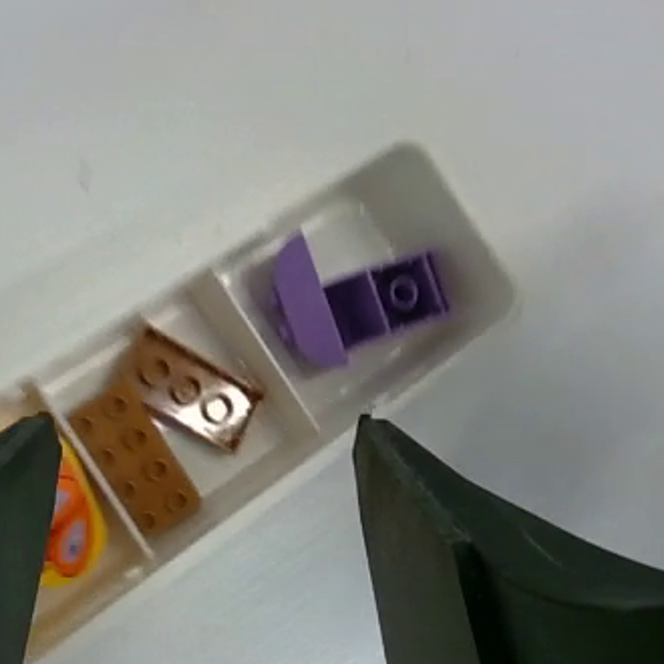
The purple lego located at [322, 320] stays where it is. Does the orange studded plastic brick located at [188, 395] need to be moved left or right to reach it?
right
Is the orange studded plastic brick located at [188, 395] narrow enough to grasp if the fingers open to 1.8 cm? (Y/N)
N
